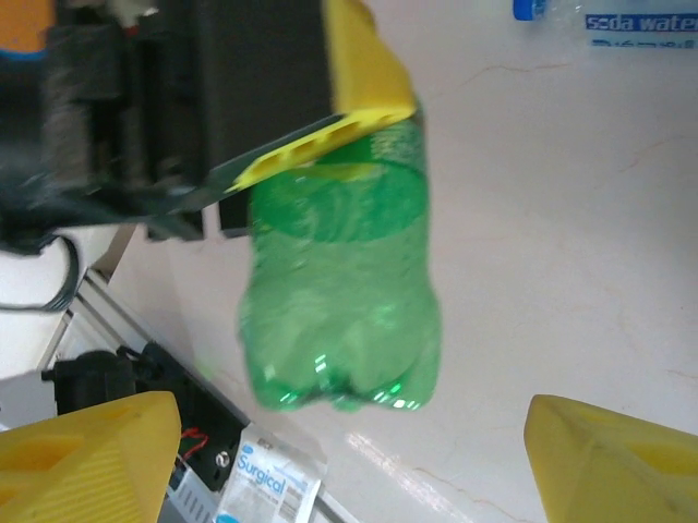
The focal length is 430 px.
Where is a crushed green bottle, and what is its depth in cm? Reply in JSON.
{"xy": [340, 318], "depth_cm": 12.4}
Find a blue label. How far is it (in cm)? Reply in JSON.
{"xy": [662, 22], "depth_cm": 29.7}
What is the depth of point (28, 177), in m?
0.124
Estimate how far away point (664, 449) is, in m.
0.071
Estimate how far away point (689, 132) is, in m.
0.304
